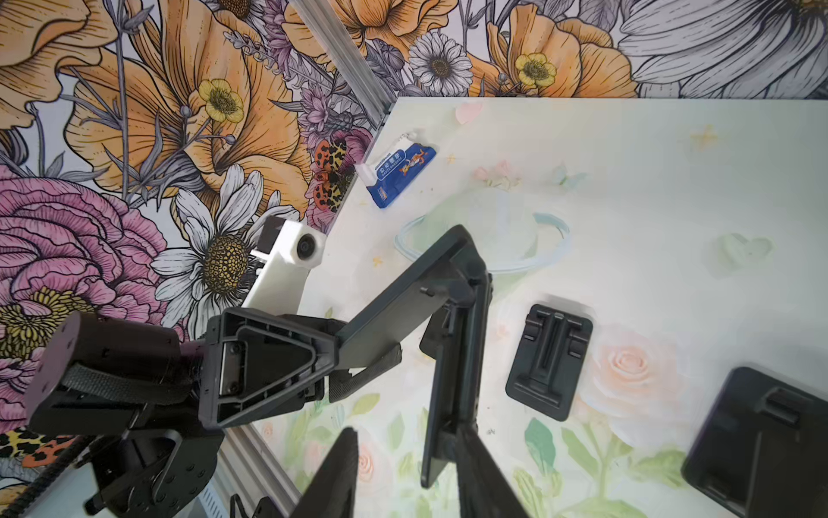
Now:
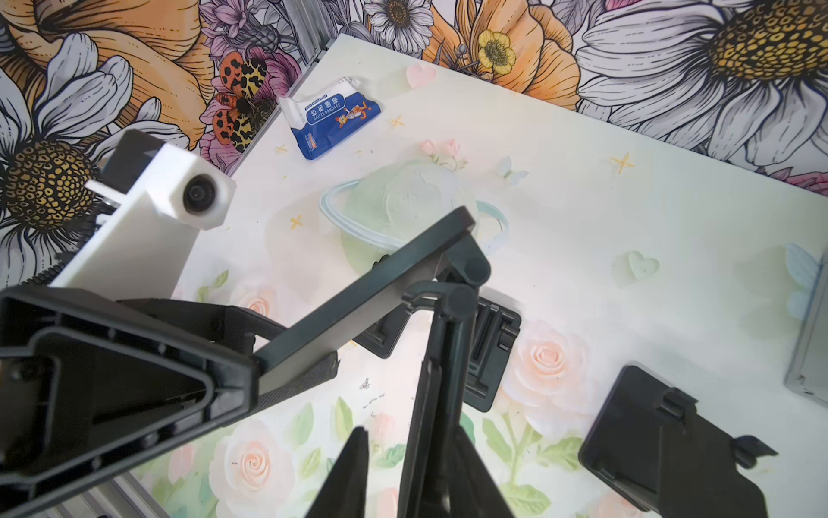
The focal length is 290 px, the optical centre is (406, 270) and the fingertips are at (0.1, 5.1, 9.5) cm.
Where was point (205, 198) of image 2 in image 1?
[309, 248]
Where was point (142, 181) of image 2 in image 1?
[276, 245]
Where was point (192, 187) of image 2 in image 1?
[301, 243]
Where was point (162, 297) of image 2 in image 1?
[292, 313]
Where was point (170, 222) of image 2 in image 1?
[292, 266]
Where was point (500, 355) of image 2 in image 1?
[572, 363]
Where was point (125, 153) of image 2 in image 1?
[267, 230]
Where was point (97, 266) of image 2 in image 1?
[259, 297]
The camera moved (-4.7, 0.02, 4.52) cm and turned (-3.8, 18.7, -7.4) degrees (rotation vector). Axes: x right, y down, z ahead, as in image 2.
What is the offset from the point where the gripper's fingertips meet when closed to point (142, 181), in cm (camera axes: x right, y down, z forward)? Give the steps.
In image 1: (276, 245)
Lens distortion: small, but non-square pixels can throw off triangulation
Depth by eye ≈ 13.5 cm
Right of the camera ≈ -12.3 cm
Down from the camera ≈ -3.9 cm
From the fingertips = (right, down, depth) − fingertips = (-12.3, -3.9, 13.5) − (0.1, 5.1, 9.5) = (-12.4, -9.0, 4.0) cm
Would the fingertips close on that exact spot? no
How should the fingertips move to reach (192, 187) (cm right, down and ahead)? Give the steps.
In image 1: (301, 243)
Lens distortion: small, but non-square pixels can throw off triangulation
Depth by eye ≈ 15.0 cm
Right of the camera ≈ -11.1 cm
Down from the camera ≈ -4.0 cm
From the fingertips = (right, down, depth) − fingertips = (-11.1, -4.0, 15.0) − (0.1, 5.1, 9.5) = (-11.2, -9.1, 5.5) cm
Would the fingertips close on that exact spot? no
